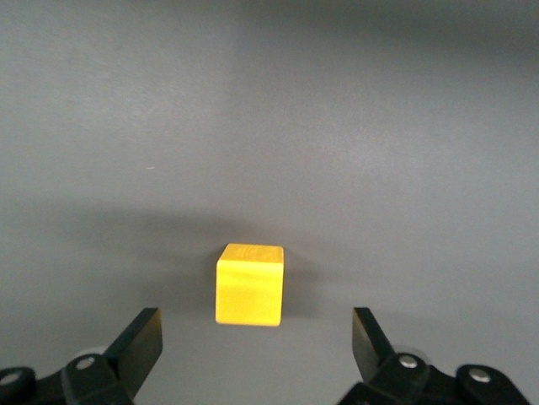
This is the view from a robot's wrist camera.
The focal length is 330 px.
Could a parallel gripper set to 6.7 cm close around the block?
yes
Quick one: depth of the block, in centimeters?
~24.0 cm
